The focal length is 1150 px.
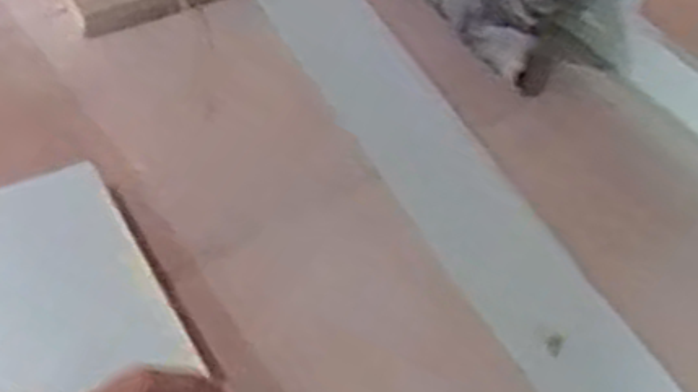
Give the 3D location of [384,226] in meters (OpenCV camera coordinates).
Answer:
(0.019, 0.016, 0.620)

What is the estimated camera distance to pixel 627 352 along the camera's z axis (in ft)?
1.86

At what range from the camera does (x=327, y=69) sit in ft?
2.27

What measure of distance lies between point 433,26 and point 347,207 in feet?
0.50

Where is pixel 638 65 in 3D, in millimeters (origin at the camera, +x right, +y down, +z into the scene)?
(164, -75, 671)

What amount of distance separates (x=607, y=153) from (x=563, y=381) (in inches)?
6.16

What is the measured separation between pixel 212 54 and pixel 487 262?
212 millimetres

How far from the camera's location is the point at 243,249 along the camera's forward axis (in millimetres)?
599

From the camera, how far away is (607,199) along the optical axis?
0.64 m

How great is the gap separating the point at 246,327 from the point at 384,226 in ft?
0.34

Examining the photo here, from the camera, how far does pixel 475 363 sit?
561mm

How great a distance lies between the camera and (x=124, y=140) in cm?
64.0

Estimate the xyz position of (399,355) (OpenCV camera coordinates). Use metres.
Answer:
(0.023, 0.076, 0.557)

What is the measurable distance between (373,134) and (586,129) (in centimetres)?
12.1

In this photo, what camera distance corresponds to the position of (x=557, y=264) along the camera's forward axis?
23.81 inches

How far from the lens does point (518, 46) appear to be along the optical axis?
68.4 centimetres

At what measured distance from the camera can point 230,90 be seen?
0.67 metres

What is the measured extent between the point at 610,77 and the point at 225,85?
0.743ft

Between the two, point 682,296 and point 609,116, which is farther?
point 609,116
